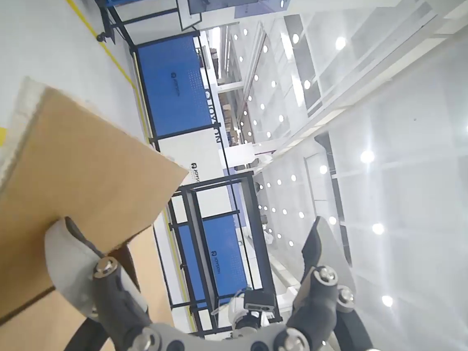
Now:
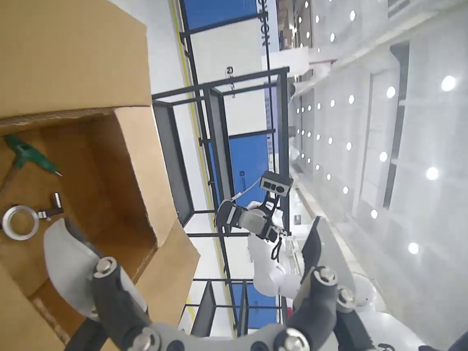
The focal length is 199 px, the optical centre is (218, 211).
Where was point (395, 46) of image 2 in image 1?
[318, 136]
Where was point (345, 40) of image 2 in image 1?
[279, 136]
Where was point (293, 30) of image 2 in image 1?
[237, 131]
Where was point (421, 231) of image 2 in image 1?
[387, 281]
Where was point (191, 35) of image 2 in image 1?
[159, 140]
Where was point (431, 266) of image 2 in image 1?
[409, 314]
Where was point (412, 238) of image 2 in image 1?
[382, 290]
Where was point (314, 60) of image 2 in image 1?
[258, 152]
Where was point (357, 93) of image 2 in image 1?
[297, 173]
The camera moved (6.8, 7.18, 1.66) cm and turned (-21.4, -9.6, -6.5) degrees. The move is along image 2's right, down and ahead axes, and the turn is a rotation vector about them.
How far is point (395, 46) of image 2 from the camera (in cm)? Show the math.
Same point in image 1: (318, 136)
Lens distortion: too large to triangulate
Depth by eye: about 313.6 cm
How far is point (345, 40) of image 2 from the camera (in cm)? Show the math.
Same point in image 1: (279, 136)
Lens distortion: too large to triangulate
Depth by eye: about 363.5 cm
